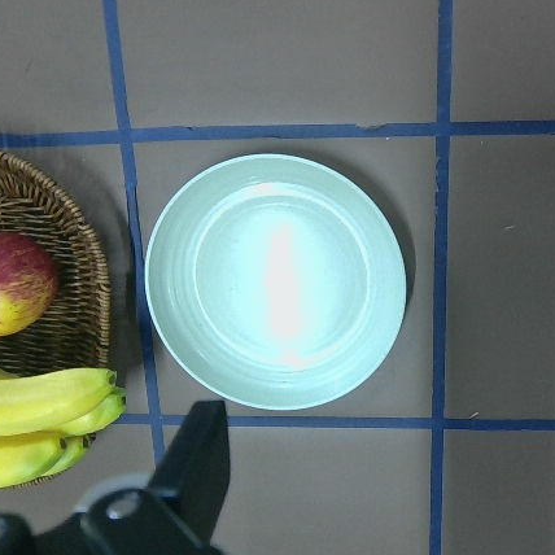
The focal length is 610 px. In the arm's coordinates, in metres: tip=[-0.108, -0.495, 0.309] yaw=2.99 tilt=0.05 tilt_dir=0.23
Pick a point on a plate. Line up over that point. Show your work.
Plate: at (275, 284)
Spot straight below the gripper: (408, 223)
Offset right in the image ≈ -0.103 m
Offset up in the image ≈ -0.046 m
Image right, in the arm's axes = (cos(yaw), sin(yaw)) = (cos(2.99), sin(2.99)) = (-0.989, 0.151)
Image up, in the arm's axes = (-sin(yaw), cos(yaw)) = (-0.151, -0.989)
Move = offset right · image right + offset up · image up = -0.103 · (-0.989, 0.151) + (-0.046) · (-0.151, -0.989) = (0.109, 0.030) m
Goal = tip + move = (-0.108, -0.495) + (0.109, 0.030) = (0.001, -0.465) m
Length of the move = √(0.109² + 0.030²) = 0.113 m
Lined up to begin with (within 0.02 m)? 0.113 ≥ 0.02, so no
